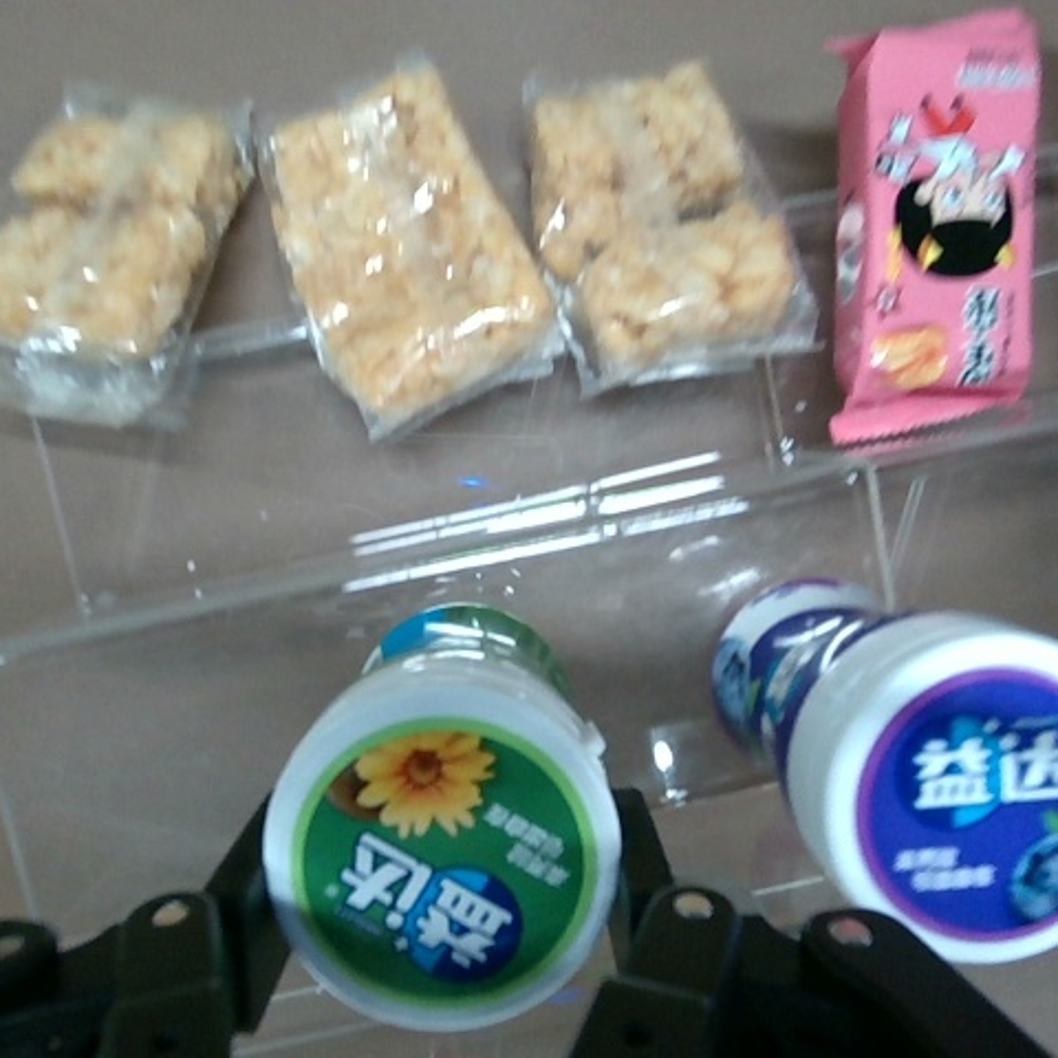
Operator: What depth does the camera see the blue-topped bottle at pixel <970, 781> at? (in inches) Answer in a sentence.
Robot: The blue-topped bottle at pixel <970, 781> has a depth from the camera of 5.2 inches.
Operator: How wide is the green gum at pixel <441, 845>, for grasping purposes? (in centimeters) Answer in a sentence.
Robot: The span of the green gum at pixel <441, 845> from edge to edge is 5.4 centimeters.
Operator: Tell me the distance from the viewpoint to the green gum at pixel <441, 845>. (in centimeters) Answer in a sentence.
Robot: Along the camera's viewing axis, the green gum at pixel <441, 845> is 12.6 centimeters out.
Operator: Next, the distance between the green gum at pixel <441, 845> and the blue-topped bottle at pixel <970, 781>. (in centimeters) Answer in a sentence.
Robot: The straight-line distance between the green gum at pixel <441, 845> and the blue-topped bottle at pixel <970, 781> is 8.3 centimeters.
